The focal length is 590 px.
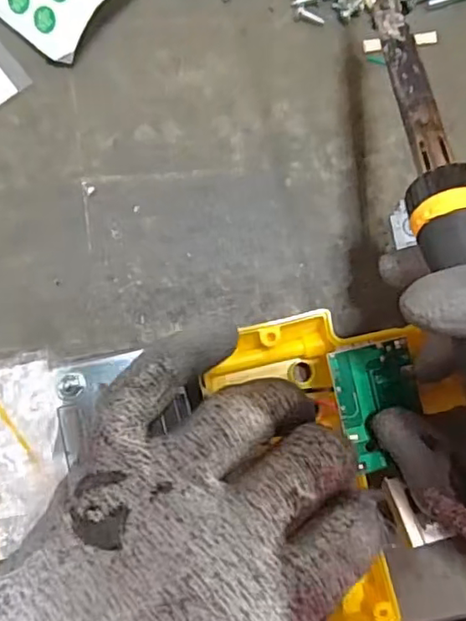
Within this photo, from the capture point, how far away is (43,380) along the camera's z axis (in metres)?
0.207

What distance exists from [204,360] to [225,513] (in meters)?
0.042

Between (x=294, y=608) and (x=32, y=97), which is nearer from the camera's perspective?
(x=294, y=608)

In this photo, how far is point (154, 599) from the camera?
0.488 ft

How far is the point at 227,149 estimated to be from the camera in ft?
0.831

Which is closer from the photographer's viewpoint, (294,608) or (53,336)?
(294,608)

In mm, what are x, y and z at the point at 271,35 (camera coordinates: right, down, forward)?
(17, -121, 260)

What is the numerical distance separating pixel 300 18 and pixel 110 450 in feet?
0.672

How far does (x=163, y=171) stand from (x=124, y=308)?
6.0cm

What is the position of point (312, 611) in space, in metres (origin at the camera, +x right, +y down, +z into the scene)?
(0.021, 0.079, 0.153)

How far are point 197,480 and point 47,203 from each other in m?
0.138

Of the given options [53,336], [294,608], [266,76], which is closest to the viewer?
[294,608]

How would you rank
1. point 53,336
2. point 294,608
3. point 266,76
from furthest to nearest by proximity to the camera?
point 266,76 → point 53,336 → point 294,608

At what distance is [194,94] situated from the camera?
0.254 metres

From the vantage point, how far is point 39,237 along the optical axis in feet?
0.784

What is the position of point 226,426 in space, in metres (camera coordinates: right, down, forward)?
(-0.002, 0.031, 0.156)

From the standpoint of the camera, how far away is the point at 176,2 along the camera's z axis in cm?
25.5

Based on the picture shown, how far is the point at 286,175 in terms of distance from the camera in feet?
0.838

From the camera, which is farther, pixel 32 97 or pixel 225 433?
pixel 32 97

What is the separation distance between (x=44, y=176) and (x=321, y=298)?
0.410ft

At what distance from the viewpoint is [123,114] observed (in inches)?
9.83

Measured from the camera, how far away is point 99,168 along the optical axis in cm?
24.6

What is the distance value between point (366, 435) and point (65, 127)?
0.173 meters
